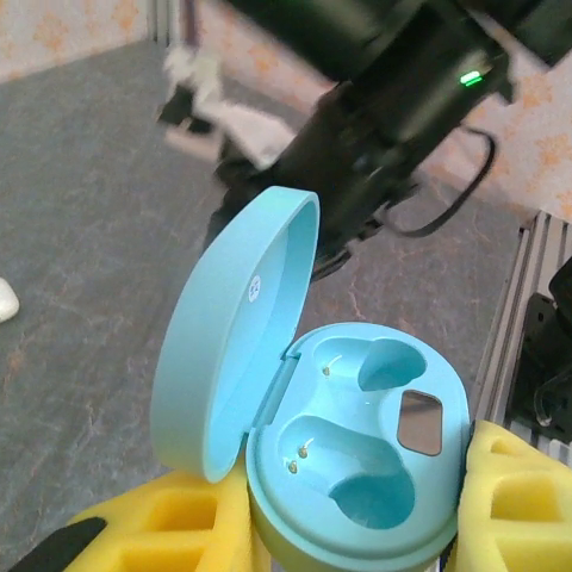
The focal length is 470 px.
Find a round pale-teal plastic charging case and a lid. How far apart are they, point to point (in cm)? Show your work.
Round pale-teal plastic charging case: at (347, 470), depth ≈ 8.2 cm
Lid: at (244, 292), depth ≈ 6.3 cm
Gap in the image plane ≈ 3.4 cm
Depth gap = 8.2 − 6.3 = 1.9 cm
Straight-line distance = √(gap in the image plane² + depth gap²) = √(3.4² + 1.9²) = 3.9 cm
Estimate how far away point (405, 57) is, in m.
0.193
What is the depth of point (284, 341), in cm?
10.4
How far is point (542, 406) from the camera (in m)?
0.469
